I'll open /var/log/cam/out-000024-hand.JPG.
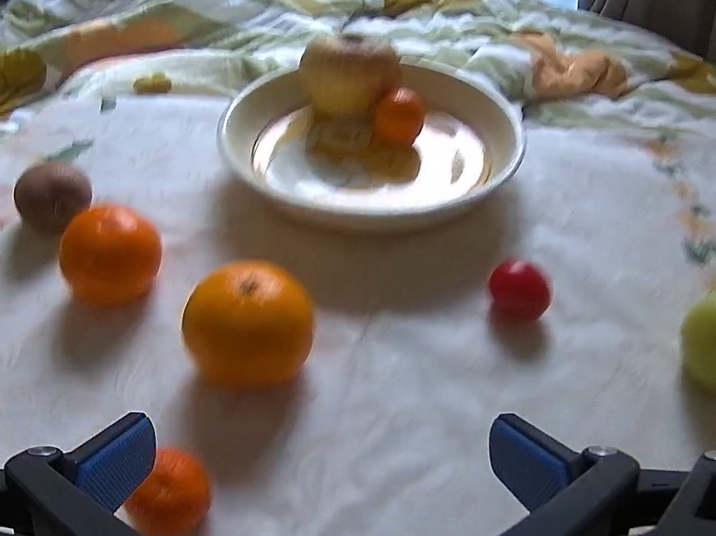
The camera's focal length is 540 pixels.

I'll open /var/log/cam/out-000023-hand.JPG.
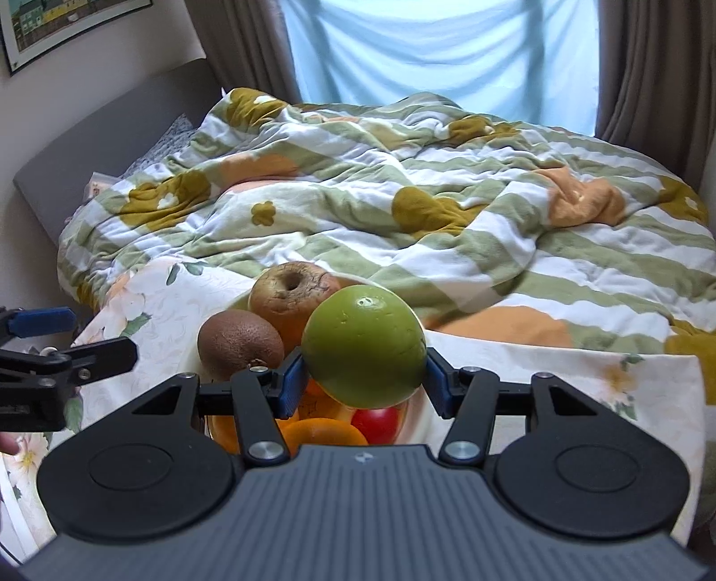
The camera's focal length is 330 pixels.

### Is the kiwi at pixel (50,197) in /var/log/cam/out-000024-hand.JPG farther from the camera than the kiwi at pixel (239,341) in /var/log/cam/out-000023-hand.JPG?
Yes

